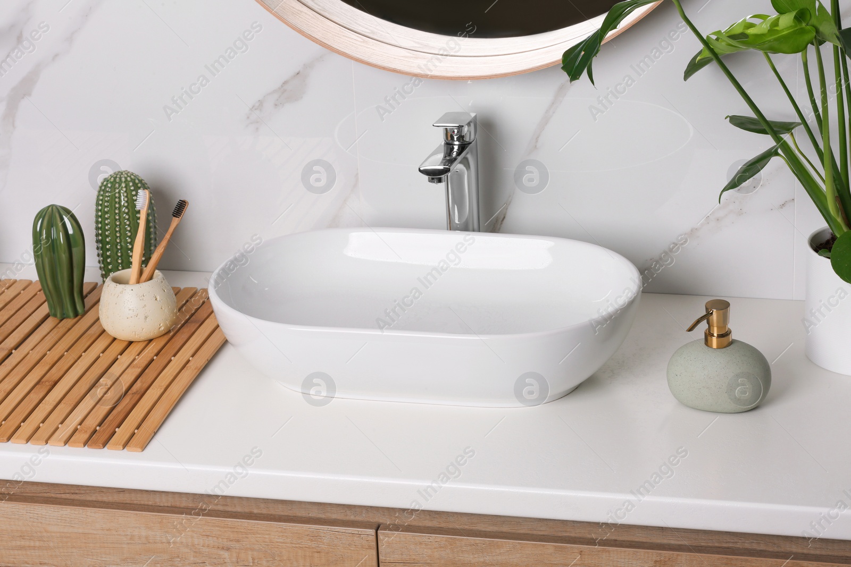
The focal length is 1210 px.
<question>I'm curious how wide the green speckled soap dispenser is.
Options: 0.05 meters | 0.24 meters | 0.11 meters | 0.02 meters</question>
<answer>0.11 meters</answer>
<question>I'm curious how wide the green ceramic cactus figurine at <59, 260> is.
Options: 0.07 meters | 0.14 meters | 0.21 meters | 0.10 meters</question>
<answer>0.07 meters</answer>
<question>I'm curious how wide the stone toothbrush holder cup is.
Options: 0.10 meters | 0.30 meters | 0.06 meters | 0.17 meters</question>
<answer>0.10 meters</answer>
